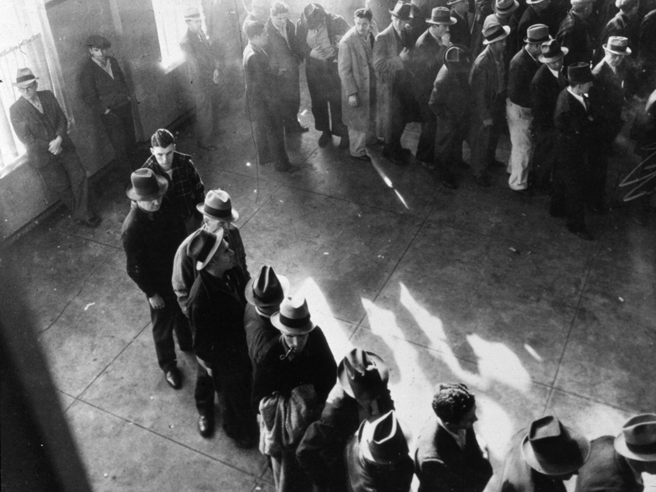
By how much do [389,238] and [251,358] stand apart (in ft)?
12.3

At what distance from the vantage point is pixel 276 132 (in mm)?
9289

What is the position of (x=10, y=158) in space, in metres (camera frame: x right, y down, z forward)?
(-3.85, -1.06, 8.14)

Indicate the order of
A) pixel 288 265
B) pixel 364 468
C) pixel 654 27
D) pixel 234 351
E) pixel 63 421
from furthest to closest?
pixel 654 27, pixel 288 265, pixel 234 351, pixel 364 468, pixel 63 421

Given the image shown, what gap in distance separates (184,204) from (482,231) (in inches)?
145

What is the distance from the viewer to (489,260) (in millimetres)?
7730

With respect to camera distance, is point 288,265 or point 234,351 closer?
point 234,351

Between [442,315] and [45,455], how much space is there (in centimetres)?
540

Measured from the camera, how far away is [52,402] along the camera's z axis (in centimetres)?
236

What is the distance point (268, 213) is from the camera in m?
8.66

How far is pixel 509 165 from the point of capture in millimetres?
9094

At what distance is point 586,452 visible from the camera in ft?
12.8

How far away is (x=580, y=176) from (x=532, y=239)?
0.91 m

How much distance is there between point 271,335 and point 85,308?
3.45m

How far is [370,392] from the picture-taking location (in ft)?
13.3

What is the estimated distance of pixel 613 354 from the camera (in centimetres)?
650

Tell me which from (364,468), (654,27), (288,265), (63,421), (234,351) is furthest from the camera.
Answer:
(654,27)

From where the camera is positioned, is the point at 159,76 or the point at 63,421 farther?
the point at 159,76

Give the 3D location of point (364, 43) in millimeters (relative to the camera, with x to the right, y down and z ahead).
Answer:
(490, -2710, 8969)

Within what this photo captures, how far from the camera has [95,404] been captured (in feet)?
20.4

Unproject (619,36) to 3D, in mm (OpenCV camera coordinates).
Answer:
(4154, -2987, 9555)

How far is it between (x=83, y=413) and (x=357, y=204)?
13.9ft

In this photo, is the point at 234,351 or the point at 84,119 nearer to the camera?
the point at 234,351
